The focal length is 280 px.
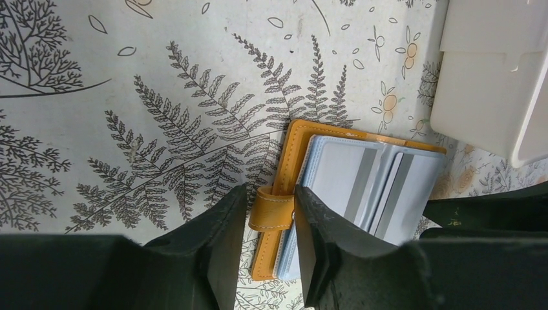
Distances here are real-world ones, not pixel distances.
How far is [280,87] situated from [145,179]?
0.259 feet

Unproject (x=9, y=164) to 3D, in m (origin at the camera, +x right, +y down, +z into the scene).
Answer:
(-0.097, 0.002, 0.100)

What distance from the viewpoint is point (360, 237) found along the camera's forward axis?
0.258ft

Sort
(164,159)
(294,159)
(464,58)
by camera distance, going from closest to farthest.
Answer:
(164,159), (294,159), (464,58)

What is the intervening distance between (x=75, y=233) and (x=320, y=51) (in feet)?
0.477

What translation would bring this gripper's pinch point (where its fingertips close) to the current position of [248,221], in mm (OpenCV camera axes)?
(-13, 18, 11)

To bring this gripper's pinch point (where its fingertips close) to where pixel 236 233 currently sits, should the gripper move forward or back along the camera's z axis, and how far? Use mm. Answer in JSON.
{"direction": "back", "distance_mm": 37}

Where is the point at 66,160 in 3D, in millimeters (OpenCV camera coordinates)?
(-82, 1, 108)

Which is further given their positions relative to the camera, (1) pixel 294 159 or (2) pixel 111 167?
(1) pixel 294 159

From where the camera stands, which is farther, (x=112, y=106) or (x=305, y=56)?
(x=305, y=56)

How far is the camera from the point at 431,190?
229 millimetres

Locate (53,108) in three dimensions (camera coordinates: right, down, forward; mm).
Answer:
(-82, -18, 101)

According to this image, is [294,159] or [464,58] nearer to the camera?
[294,159]

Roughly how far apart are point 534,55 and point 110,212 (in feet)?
0.749

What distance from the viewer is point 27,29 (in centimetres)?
9.2

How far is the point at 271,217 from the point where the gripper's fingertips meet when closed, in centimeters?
1.4

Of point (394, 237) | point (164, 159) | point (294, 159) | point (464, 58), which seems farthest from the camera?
point (394, 237)

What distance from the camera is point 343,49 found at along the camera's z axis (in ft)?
0.512

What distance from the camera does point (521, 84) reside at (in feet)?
0.507

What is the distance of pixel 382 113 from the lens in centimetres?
18.8

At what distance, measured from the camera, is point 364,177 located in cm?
18.4

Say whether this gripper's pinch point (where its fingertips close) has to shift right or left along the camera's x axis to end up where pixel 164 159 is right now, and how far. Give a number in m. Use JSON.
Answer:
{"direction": "left", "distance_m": 0.048}

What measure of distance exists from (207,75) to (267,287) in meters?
0.141

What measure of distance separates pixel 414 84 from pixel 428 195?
9.4cm

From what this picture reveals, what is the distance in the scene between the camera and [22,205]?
10.6 cm

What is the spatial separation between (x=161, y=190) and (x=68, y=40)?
2.72 inches

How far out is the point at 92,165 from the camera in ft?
0.370
